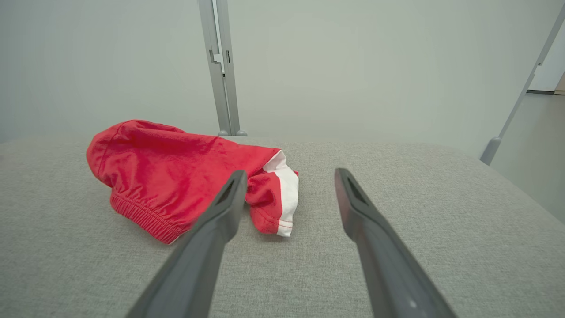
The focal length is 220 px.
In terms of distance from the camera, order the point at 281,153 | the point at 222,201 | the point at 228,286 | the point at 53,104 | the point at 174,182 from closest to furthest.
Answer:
the point at 222,201
the point at 228,286
the point at 174,182
the point at 281,153
the point at 53,104

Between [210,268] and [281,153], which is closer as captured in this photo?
[210,268]

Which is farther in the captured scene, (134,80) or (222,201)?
(134,80)

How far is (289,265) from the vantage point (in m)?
0.205

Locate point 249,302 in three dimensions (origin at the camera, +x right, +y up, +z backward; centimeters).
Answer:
(-2.7, -11.9, -17.9)

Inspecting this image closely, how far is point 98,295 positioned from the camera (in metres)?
0.179

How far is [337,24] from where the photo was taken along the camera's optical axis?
61.3 centimetres

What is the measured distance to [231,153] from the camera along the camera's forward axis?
0.879 feet

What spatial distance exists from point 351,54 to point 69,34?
0.871m

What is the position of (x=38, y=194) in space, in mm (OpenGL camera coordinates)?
(-333, -49, -282)

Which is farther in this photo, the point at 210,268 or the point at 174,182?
the point at 174,182

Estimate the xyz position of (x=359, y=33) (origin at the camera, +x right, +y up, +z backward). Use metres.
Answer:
(0.227, 0.363, -0.623)

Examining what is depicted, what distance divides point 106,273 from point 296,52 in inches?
25.97

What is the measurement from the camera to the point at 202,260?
65 millimetres

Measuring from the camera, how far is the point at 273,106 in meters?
0.742

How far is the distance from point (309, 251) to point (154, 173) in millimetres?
185

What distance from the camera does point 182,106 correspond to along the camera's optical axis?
0.748 metres

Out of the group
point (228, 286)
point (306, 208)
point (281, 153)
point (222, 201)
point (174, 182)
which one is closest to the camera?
point (222, 201)

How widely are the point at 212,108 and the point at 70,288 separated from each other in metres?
0.640

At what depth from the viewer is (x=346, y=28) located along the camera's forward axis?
61.7 centimetres

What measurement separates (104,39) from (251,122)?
0.515 meters

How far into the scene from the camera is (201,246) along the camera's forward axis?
0.068m

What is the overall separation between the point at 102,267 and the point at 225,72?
0.621 m
